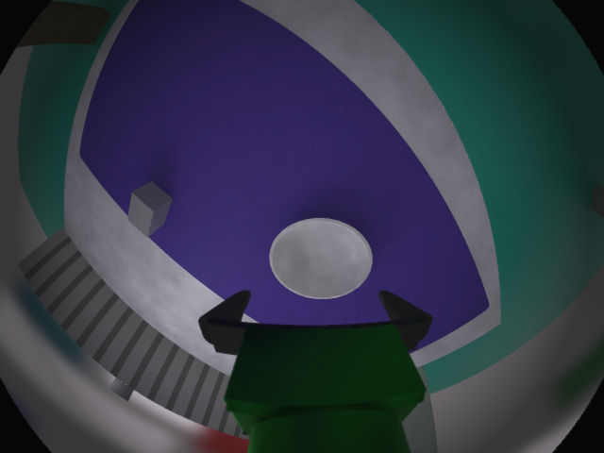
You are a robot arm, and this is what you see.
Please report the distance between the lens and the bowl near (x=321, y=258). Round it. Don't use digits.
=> twenty-two centimetres
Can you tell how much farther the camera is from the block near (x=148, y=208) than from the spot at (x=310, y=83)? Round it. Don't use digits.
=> four centimetres
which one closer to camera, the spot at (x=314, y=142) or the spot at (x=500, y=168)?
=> the spot at (x=314, y=142)
